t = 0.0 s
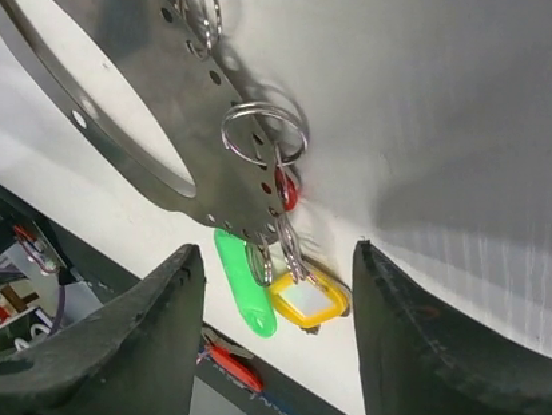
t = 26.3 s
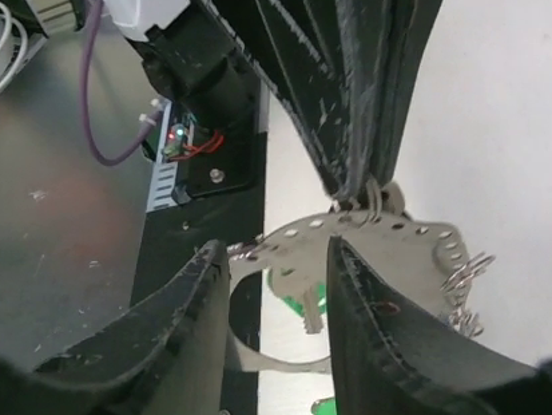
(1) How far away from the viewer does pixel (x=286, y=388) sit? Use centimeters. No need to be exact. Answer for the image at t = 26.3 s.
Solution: The range from the camera to pixel (x=286, y=388) is 42 centimetres.
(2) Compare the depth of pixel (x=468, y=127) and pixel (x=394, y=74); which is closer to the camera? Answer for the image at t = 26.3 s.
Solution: Between pixel (x=468, y=127) and pixel (x=394, y=74), the one more in the foreground is pixel (x=394, y=74).
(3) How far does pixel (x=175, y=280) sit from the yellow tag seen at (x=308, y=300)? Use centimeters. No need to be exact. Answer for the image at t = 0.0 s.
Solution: distance from the yellow tag seen at (x=308, y=300) to pixel (x=175, y=280) is roughly 10 centimetres
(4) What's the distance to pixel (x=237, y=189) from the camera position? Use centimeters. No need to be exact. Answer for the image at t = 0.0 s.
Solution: The distance between the camera and pixel (x=237, y=189) comes out to 18 centimetres.
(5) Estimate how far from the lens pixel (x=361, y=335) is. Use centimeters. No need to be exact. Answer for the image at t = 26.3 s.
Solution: The estimated depth of pixel (x=361, y=335) from the camera is 9 centimetres.
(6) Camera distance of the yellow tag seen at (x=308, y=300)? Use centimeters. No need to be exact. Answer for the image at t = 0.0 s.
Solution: The camera is separated from the yellow tag seen at (x=308, y=300) by 21 centimetres.
